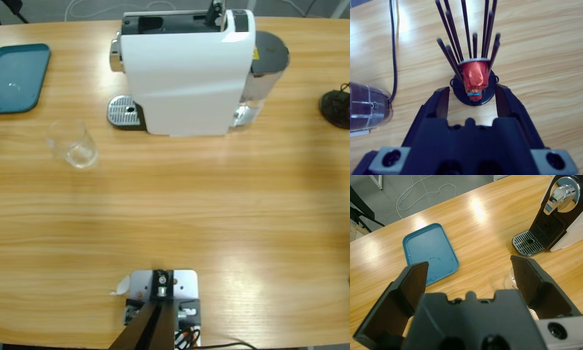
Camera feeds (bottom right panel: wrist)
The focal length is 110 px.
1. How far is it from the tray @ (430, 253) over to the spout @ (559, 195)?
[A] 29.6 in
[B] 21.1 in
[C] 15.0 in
C
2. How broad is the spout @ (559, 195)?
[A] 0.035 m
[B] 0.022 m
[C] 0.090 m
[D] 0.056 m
A
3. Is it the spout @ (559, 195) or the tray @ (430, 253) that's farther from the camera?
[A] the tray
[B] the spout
A
